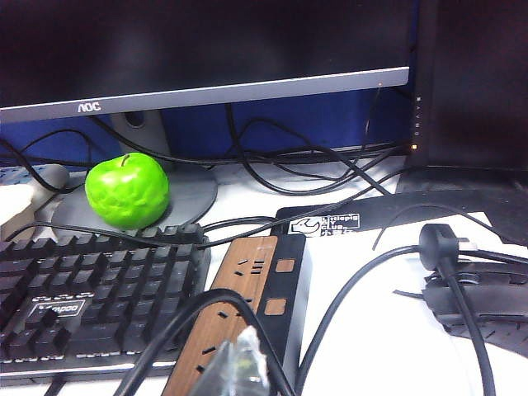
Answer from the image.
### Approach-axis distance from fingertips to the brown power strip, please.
16.0cm

